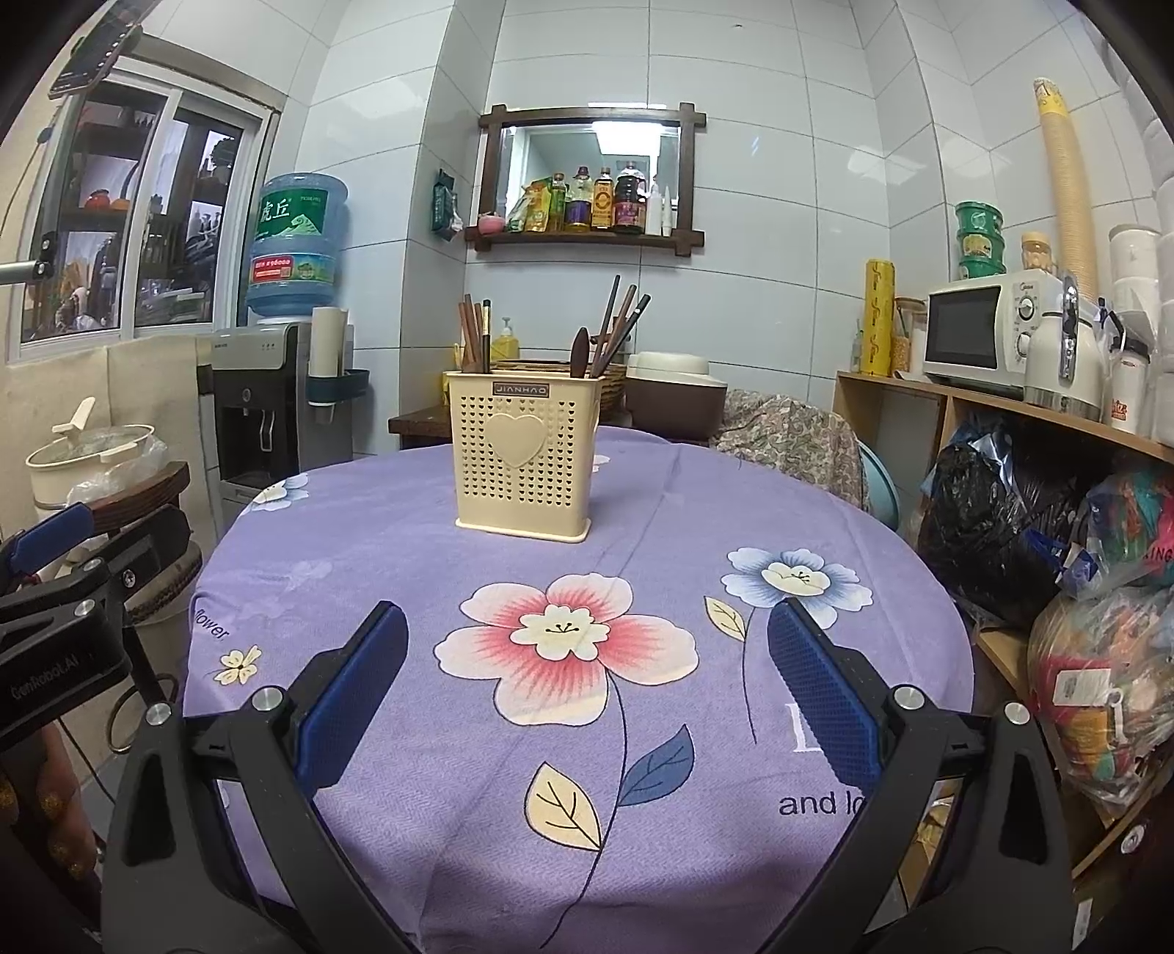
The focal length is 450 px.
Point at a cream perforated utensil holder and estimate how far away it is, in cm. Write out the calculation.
Pixel: (523, 432)
Opposite edges: (512, 534), (525, 372)
Size in pixels = sqrt((525 - 512)^2 + (534 - 372)^2) = 163 px
Physical size ≈ 15.6 cm
Depth = focal length * physical size / size in pixels = 450 * 15.6 / 163 = 43.1 cm
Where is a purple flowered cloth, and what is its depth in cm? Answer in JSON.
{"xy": [588, 759], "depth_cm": 18.4}
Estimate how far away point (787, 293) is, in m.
1.28
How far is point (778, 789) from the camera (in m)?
0.16
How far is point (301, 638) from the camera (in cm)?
24.0
